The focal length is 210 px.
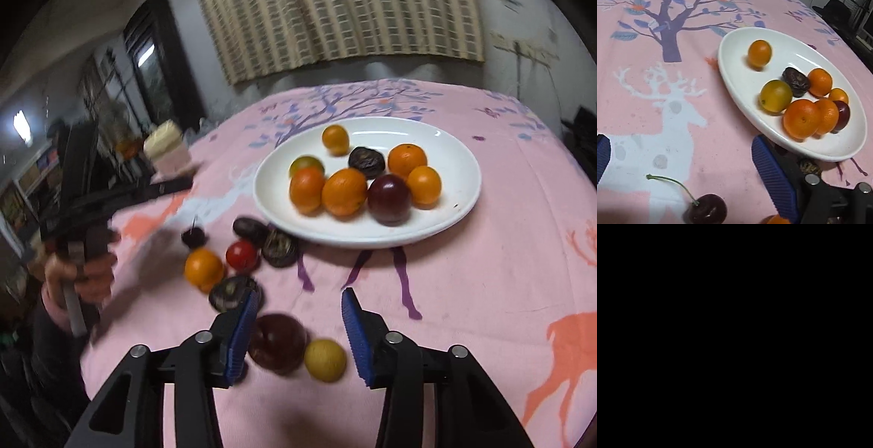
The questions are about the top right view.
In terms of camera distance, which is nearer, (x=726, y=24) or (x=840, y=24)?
(x=726, y=24)

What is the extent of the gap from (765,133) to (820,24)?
1.895ft

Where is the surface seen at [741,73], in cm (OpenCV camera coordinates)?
(1.0, -5.2, 27.8)

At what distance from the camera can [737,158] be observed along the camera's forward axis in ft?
0.661

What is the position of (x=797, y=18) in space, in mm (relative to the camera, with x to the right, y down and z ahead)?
(209, -278, 584)

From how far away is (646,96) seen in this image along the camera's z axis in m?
0.205

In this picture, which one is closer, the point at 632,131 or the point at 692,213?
the point at 692,213

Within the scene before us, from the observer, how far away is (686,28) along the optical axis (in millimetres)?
326

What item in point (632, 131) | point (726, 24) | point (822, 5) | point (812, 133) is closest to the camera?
point (632, 131)

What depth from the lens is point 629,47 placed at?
0.243m

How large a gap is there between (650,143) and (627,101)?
55 millimetres

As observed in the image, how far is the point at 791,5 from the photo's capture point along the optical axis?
676 millimetres

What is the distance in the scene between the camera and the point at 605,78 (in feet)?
0.642

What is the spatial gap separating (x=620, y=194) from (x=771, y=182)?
115mm

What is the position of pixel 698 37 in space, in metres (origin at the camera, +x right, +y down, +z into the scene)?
(-0.057, -0.122, 0.317)

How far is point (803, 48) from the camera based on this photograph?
0.369 metres

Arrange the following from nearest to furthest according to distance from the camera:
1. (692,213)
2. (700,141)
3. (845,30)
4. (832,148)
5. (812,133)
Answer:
(692,213)
(700,141)
(812,133)
(832,148)
(845,30)

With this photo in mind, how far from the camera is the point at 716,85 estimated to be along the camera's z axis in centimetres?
25.6

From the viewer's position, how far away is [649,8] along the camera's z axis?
330mm

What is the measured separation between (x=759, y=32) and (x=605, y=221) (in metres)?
0.341

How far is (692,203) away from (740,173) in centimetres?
6.1

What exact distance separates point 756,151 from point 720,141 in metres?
0.094
